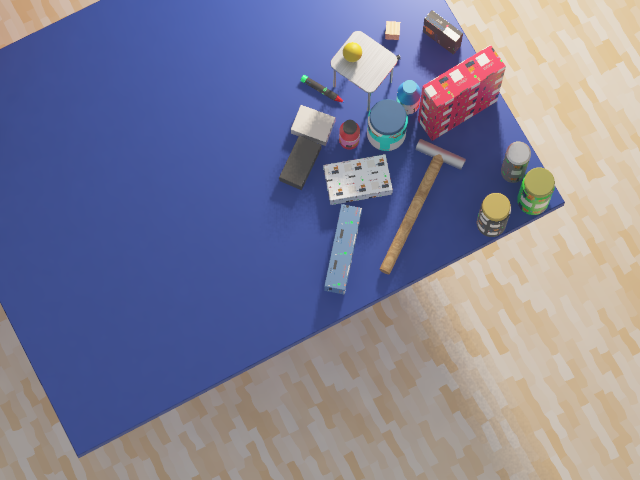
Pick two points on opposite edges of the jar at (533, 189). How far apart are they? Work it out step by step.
Physical size ≈ 6.9 cm
Endpoints: (521, 185), (551, 196)
Size in the image = √((551 − 521)² + (196 − 185)²) = 32 px
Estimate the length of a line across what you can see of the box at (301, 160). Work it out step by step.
Physical size ≈ 10.8 cm
Endpoints: (290, 184), (310, 141)
Size in the image = √((310 − 290)² + (184 − 141)²) = 47 px
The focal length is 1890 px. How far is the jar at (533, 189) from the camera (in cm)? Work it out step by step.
Depth = focal length × physical size / size in the image = 1890 × 6.9 / 32 = 407.5 cm
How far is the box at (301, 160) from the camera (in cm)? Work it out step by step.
Depth = focal length × physical size / size in the image = 1890 × 10.8 / 47 = 434.3 cm
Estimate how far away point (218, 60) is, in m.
4.223
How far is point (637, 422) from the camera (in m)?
4.677
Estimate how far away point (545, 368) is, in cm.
471.4
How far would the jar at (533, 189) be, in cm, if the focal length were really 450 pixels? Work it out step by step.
Depth = focal length × physical size / size in the image = 450 × 6.9 / 32 = 97.0 cm
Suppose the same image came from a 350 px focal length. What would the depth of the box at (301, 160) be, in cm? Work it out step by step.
Depth = focal length × physical size / size in the image = 350 × 10.8 / 47 = 80.4 cm
